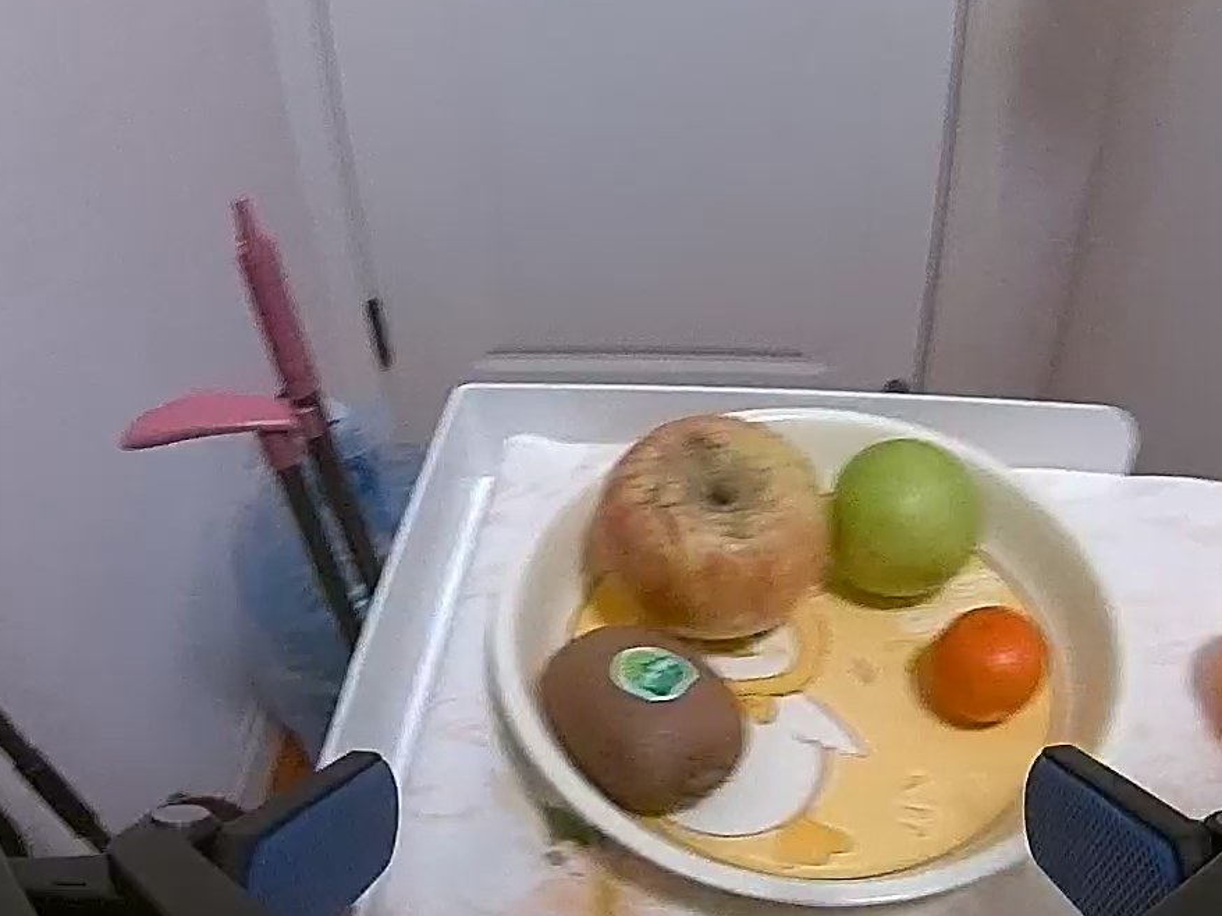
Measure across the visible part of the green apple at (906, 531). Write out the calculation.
True span ≈ 5.3 cm
Edge pixels: (906, 437), (906, 597)
Apparent span = 597 − 437 = 160 px
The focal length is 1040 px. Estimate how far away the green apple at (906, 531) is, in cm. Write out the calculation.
Distance = focal length × true span ÷ apparent span = 1040 × 5.3 ÷ 160 = 34.5 cm
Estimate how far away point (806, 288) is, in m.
1.322
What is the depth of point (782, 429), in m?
0.381
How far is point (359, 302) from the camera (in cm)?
133.9
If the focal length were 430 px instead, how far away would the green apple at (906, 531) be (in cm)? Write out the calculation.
Distance = focal length × true span ÷ apparent span = 430 × 5.3 ÷ 160 = 14.2 cm
